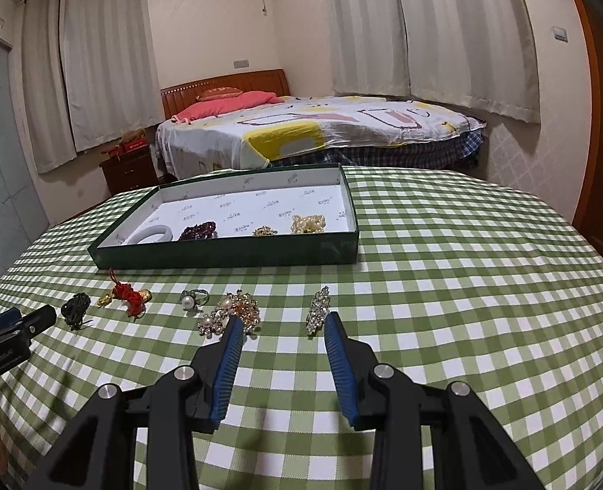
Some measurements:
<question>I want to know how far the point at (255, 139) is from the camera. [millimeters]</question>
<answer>About 581 mm</answer>
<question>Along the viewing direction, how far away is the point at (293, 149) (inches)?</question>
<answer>About 25.0 in</answer>
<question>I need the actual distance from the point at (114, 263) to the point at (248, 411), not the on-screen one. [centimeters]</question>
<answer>About 24.6 cm</answer>
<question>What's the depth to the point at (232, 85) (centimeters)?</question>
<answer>About 226.6 cm</answer>
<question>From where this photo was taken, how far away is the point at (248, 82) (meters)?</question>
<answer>About 2.341 m</answer>
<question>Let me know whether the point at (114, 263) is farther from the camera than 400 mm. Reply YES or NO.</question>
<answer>NO</answer>
